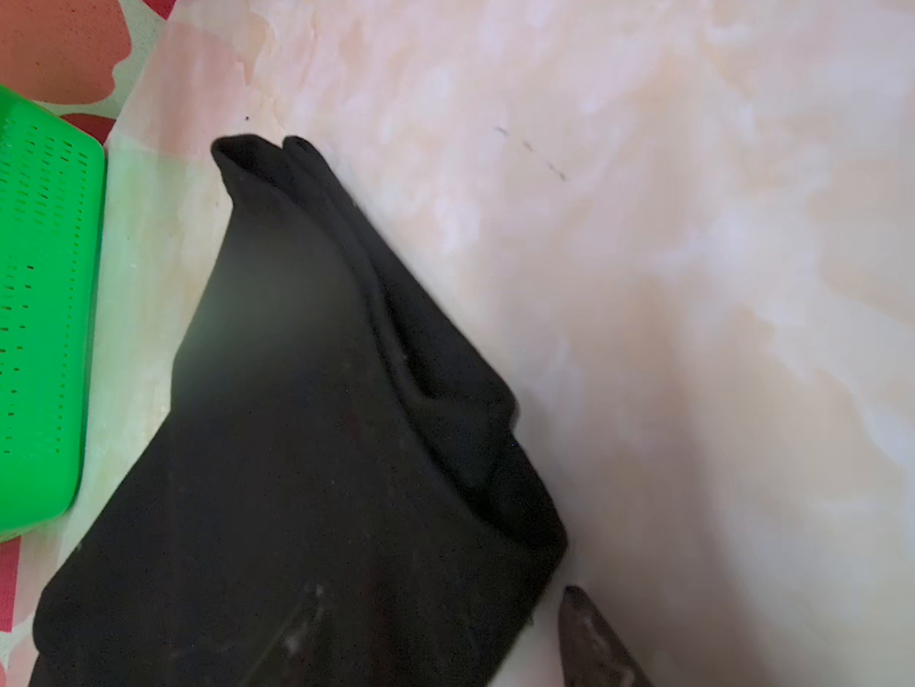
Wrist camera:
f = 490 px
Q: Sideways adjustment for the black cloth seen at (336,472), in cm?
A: left by 3.2 centimetres
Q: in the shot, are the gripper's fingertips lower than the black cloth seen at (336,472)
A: yes
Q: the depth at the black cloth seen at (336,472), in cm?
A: about 14.1 centimetres
